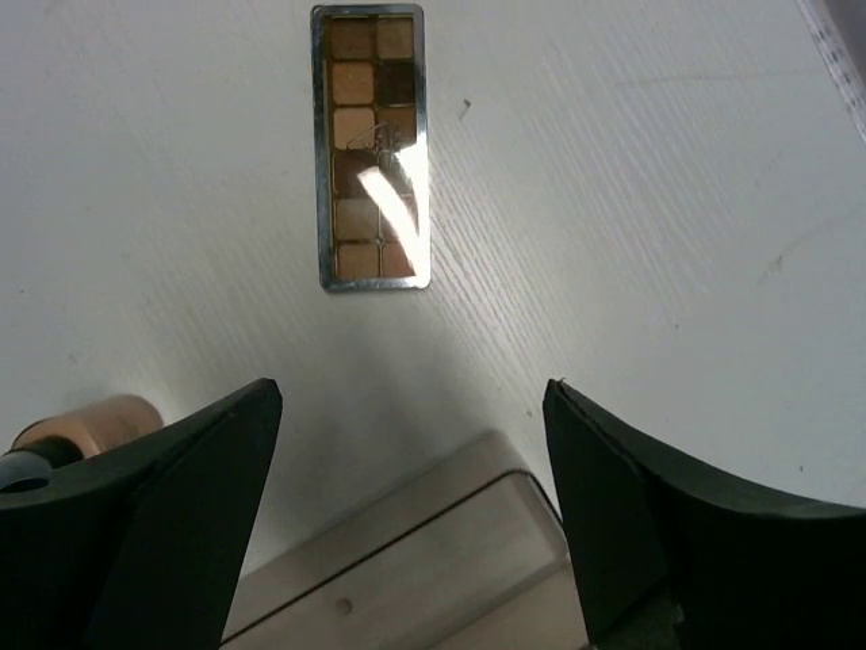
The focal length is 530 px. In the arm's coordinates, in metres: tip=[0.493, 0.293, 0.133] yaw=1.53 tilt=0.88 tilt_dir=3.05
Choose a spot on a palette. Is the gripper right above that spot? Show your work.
Palette: at (368, 46)
Spot straight below the gripper: (407, 365)
Gap right in the image ≈ -0.020 m
Gap up in the image ≈ 0.149 m
Image right, in the arm's axes = (cos(yaw), sin(yaw)) = (cos(1.53), sin(1.53)) = (0.041, 0.999)
Image up, in the arm's axes = (-sin(yaw), cos(yaw)) = (-0.999, 0.041)
Move = gap right × image right + gap up × image up = -0.020 × (0.041, 0.999) + 0.149 × (-0.999, 0.041) = (-0.150, -0.014) m
New position = tip + move = (0.493, 0.293) + (-0.150, -0.014) = (0.343, 0.279) m
Length of the move = √((-0.150)² + (-0.014)²) = 0.151 m
Lined up (within 0.02 m)? 0.151 ≥ 0.02, so no
